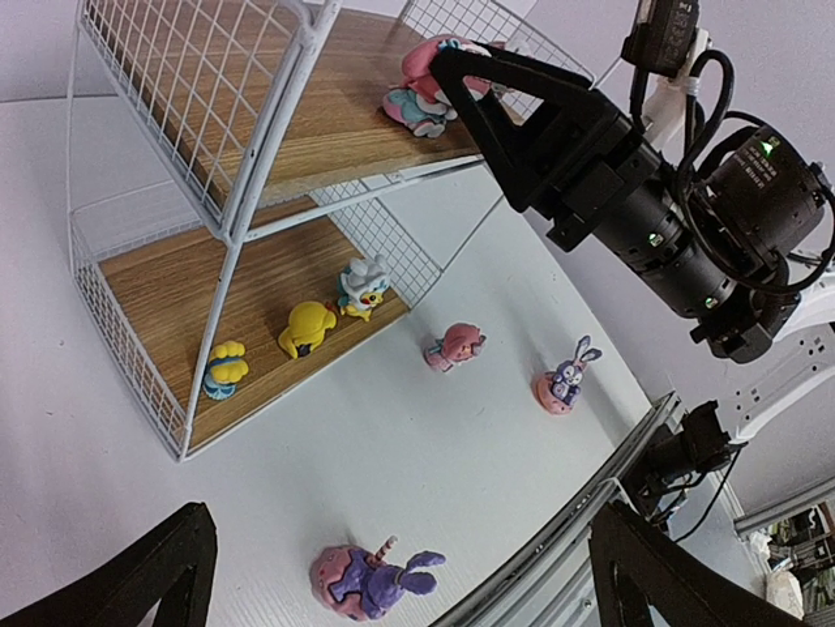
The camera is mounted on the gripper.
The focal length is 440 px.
> Would a stick that only spans the distance from the camera to the pink-and-white toy @ (419,105) be long enough to touch the yellow toy @ (311,320) from the camera?
no
> If the robot collected items in top-down order as shown in the photo, which of the yellow toy @ (311,320) or the pink toy @ (355,581) would be collected earlier?
the yellow toy
> Suppose the pink-and-white toy @ (419,105) were placed in the yellow toy @ (311,320)'s spot. Would it appear larger in the camera image than it does now?
no
